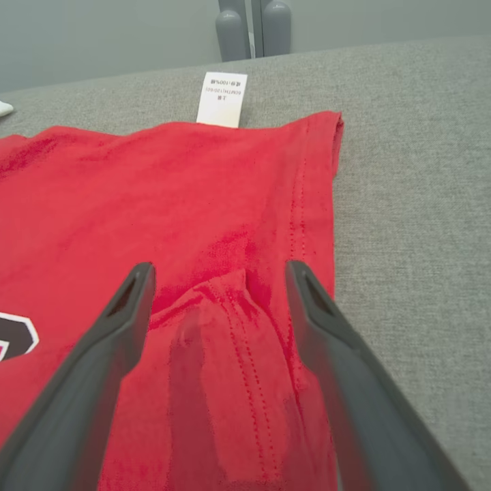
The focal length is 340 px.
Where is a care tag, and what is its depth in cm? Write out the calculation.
Pixel: (223, 89)
Edges: (217, 125), (226, 73)
Size in pixels = √((226 - 217)² + (125 - 73)²) = 53 px
Actual size ≈ 3.0 cm
Distance = focal length × actual size / size in pixels = 340 × 3.0 / 53 = 19.2 cm
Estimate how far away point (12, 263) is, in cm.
19.2
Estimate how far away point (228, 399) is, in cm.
12.6
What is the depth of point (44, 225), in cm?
20.0
